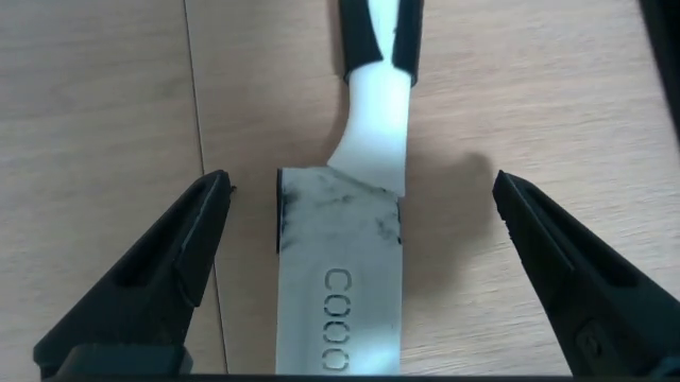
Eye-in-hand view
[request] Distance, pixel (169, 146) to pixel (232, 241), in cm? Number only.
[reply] 5.0
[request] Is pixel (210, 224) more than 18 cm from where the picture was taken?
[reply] No
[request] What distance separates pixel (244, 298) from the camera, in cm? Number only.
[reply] 14.3
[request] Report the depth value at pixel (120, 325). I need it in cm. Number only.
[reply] 6.4
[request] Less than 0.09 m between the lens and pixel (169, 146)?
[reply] No
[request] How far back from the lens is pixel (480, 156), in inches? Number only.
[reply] 6.0
